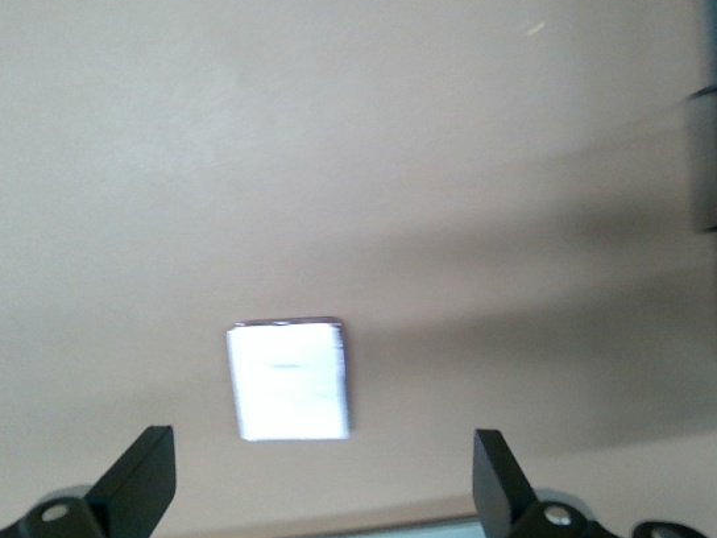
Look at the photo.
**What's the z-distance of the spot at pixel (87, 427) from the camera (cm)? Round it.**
38 centimeters.

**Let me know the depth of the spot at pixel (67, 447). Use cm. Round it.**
38 centimeters.

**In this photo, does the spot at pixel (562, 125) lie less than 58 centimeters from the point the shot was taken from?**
Yes.

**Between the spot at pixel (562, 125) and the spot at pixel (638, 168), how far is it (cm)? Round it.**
6 centimeters.

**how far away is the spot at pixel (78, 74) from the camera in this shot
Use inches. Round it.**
13 inches.

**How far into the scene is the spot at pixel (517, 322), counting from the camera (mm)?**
349 millimeters.

